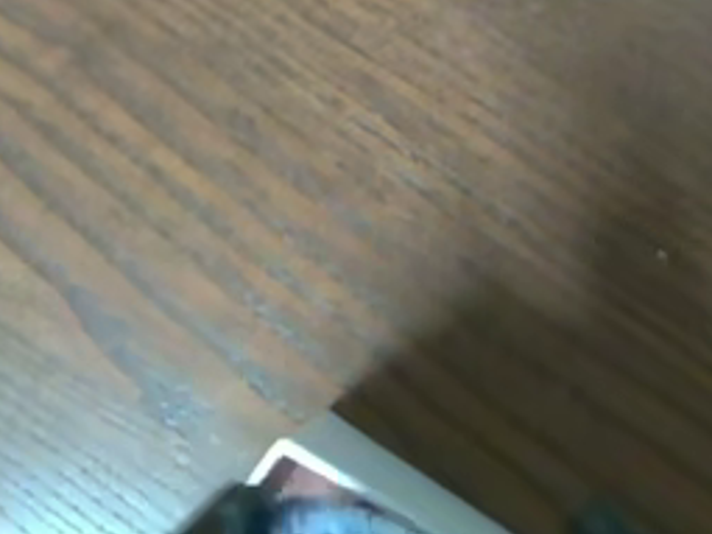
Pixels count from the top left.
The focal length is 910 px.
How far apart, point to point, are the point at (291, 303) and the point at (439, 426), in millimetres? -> 50 mm
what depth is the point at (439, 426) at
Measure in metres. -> 0.237 m
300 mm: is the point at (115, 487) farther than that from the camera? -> No
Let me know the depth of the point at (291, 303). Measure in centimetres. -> 24.2 cm
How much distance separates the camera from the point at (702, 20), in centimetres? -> 24.6 cm
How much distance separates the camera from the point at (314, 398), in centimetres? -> 23.9 cm
